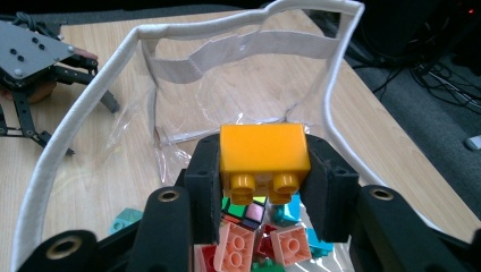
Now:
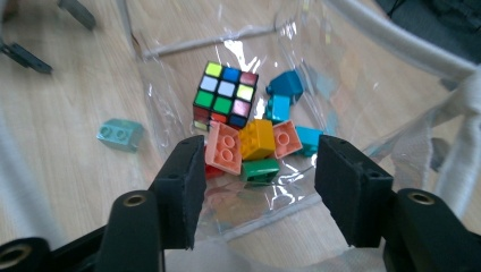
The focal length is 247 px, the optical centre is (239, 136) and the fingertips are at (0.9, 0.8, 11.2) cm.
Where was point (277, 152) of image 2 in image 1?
[285, 260]
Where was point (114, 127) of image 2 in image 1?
[127, 222]
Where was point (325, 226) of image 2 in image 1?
out of view
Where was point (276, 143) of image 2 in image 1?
[285, 250]
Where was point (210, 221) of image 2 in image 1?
out of view
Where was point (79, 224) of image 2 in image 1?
out of view
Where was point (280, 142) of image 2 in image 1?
[290, 249]
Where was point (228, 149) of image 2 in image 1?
[238, 251]
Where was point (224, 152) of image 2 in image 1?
[233, 256]
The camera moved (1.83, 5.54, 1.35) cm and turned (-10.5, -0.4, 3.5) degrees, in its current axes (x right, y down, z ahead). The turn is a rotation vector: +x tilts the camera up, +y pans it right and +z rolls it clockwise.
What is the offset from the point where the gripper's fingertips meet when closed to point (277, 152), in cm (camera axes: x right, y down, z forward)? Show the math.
Same point in image 1: (285, 260)
Lens distortion: small
Without the rotation = (285, 260) rotated by (10.5, 0.4, -3.5) degrees = (289, 205)
Parallax in y = 205 - 152 = 53 px
Pixels from centre = 205 - 136 = 69 px
Depth = (focal length × move down - pixels from centre × move ahead) / parallax = (247 × 5.54 - 69 × 1.35) / 53 = (1368.38 - 93.15) / 53 = 1275.23 / 53 = 24.1 cm
Right of the camera = (x - centre x) × depth / focal length = (277 - 239) × 24.1 / 247 = 3.7 cm
Down from the camera = (y - centre y) × depth / focal length = (152 - 136) × 24.1 / 247 = 1.6 cm
Offset = (right, down, depth) - fingertips = (3.7, 1.6, 24.1) - (0.9, 0.8, 11.2) = (2.8, 0.8, 12.9) cm
Would the fingertips close on that exact spot? no
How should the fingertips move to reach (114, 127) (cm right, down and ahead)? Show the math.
Same point in image 1: (127, 222)
Lens distortion: small
Without the rotation = (127, 222) rotated by (10.5, 0.4, -3.5) degrees = (138, 180)
Parallax in y = 180 - 127 = 53 px
Pixels from centre = 180 - 136 = 44 px
Depth = (focal length × move down - pixels from centre × move ahead) / parallax = (247 × 5.54 - 44 × 1.35) / 53 = (1368.38 - 59.4) / 53 = 1308.98 / 53 = 24.7 cm
Right of the camera = (x - centre x) × depth / focal length = (114 - 239) × 24.7 / 247 = -12.5 cm
Down from the camera = (y - centre y) × depth / focal length = (127 - 136) × 24.7 / 247 = -0.9 cm
Offset = (right, down, depth) - fingertips = (-12.5, -0.9, 24.7) - (0.9, 0.8, 11.2) = (-13.4, -1.7, 13.5) cm
Would the fingertips close on that exact spot? no
